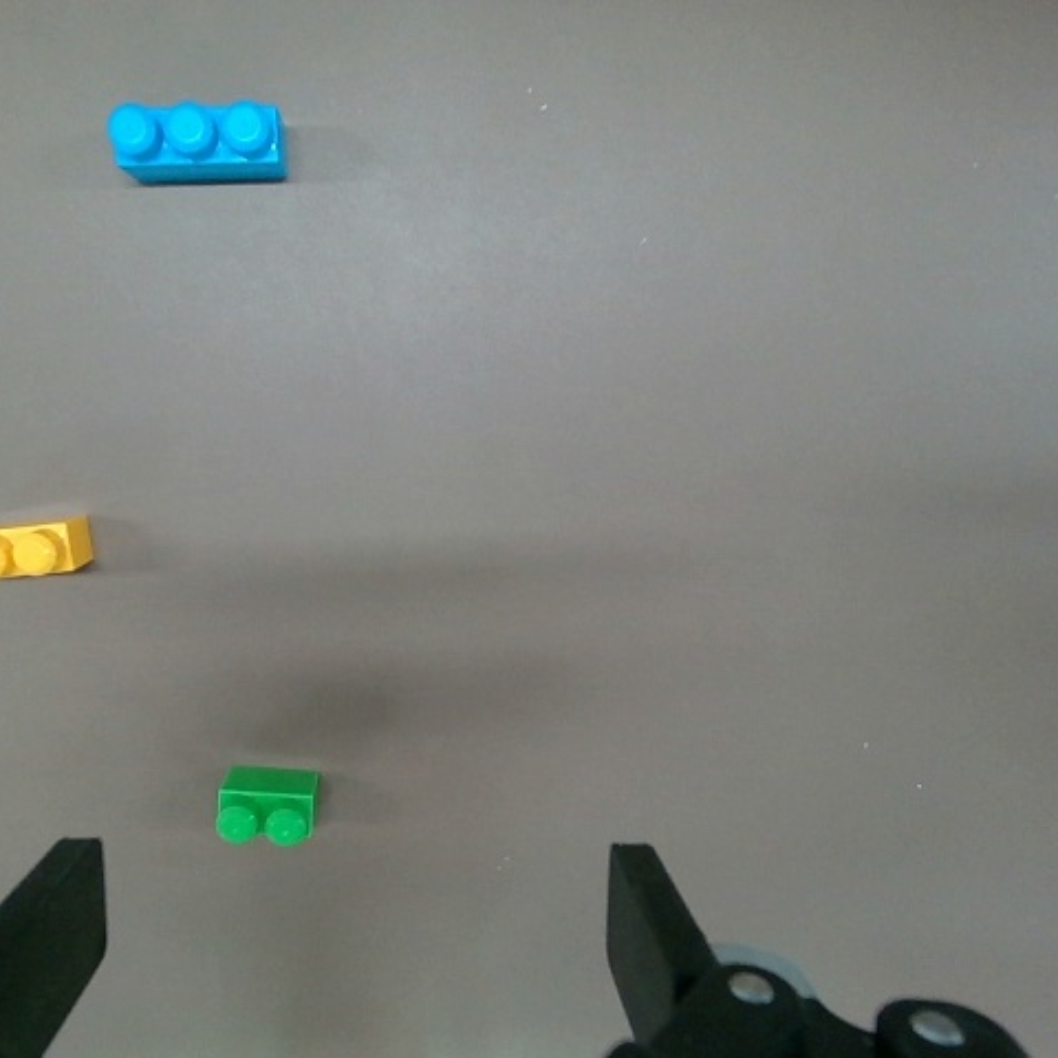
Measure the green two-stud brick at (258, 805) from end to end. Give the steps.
Physical size ≈ 6.2 cm
Edges: (219, 804), (314, 808)
Size in pixels = √((314 − 219)² + (808 − 804)²) = 95 px
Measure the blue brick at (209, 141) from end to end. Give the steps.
Physical size ≈ 9.5 cm
Edges: (113, 144), (283, 139)
Size in pixels = √((283 − 113)² + (144 − 139)²) = 170 px
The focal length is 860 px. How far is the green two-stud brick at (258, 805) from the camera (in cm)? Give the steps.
Distance from the camera = focal length × physical size / size in pixels = 860 × 6.2 / 95 = 56.1 cm
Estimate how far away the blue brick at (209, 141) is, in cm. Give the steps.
Distance from the camera = focal length × physical size / size in pixels = 860 × 9.5 / 170 = 48.1 cm
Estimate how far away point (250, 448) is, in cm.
56.0
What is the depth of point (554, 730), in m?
0.600
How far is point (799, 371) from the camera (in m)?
0.559
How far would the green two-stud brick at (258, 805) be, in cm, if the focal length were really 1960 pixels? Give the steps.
Distance from the camera = focal length × physical size / size in pixels = 1960 × 6.2 / 95 = 127.9 cm
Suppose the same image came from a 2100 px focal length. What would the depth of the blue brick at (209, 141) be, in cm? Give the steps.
Distance from the camera = focal length × physical size / size in pixels = 2100 × 9.5 / 170 = 117.4 cm
